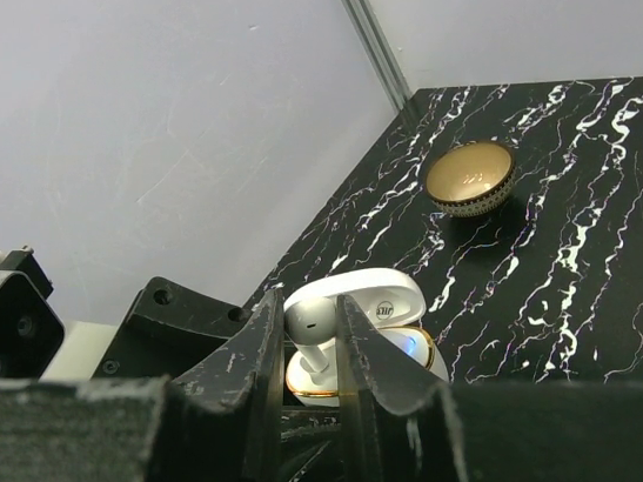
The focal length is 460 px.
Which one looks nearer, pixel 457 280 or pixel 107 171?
pixel 457 280

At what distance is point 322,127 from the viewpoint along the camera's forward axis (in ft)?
2.606

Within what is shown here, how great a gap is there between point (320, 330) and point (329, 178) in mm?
676

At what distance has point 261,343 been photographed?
0.102 m

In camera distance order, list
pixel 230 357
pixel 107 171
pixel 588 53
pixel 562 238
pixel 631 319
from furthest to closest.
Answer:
pixel 588 53 > pixel 107 171 > pixel 562 238 > pixel 631 319 > pixel 230 357

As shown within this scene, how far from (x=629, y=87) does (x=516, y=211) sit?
242mm

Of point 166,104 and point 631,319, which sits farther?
point 166,104

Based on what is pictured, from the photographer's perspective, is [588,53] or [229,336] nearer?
[229,336]

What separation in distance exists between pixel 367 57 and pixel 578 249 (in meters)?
0.517

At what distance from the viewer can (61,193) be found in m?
0.557

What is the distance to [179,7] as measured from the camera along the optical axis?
0.601m

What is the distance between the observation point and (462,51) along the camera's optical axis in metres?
0.754

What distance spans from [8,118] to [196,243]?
0.281m

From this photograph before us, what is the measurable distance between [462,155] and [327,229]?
23.5 centimetres

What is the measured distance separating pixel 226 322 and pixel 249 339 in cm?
9.0

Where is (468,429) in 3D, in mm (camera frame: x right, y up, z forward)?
(10, -13, 32)

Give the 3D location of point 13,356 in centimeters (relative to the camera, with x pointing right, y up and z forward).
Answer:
(-11.0, -4.1, 16.2)

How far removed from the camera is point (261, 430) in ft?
0.221

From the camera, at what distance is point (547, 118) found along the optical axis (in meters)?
0.648

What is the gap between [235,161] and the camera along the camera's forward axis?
0.701 m

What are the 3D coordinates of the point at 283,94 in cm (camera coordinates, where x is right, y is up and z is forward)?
(-6.0, 23.2, 73.2)

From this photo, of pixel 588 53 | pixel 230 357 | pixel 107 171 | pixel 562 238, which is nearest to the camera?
pixel 230 357

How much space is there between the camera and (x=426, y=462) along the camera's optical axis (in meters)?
0.036
